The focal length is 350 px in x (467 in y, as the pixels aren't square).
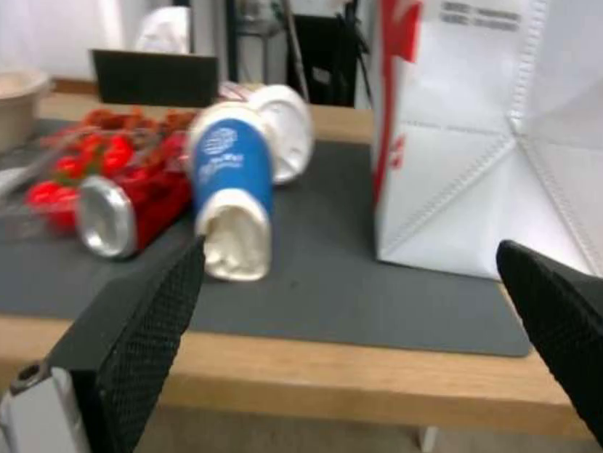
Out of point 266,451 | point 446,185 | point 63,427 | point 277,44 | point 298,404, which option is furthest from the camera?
point 277,44

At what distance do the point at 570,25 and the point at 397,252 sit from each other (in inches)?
6.78

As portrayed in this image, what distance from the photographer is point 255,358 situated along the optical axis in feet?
0.731

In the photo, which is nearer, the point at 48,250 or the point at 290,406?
the point at 290,406

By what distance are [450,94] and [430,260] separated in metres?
0.103

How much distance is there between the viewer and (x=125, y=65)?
714 millimetres

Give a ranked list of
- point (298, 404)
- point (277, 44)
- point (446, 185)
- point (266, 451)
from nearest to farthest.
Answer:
point (298, 404)
point (446, 185)
point (266, 451)
point (277, 44)

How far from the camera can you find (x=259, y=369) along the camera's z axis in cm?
21.6

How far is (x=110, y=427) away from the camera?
0.074m

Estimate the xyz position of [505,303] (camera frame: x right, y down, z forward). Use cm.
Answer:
(16.1, 4.6, 26.5)

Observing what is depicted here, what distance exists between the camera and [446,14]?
244 millimetres

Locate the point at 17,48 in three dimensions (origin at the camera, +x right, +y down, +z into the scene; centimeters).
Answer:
(-64.0, -30.2, 83.0)

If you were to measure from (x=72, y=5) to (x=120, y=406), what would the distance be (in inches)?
35.17

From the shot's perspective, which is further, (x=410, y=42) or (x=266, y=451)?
(x=266, y=451)

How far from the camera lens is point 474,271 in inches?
11.35

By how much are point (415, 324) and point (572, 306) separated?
16.7cm

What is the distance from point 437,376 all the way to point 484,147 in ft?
0.454

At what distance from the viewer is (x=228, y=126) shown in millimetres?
321

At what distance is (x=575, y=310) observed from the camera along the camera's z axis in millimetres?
82

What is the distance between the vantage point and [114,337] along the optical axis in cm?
7.8

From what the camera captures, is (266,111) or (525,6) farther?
(266,111)

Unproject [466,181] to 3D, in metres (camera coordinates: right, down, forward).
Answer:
(0.131, -0.027, 0.271)

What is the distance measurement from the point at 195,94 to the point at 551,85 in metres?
0.648
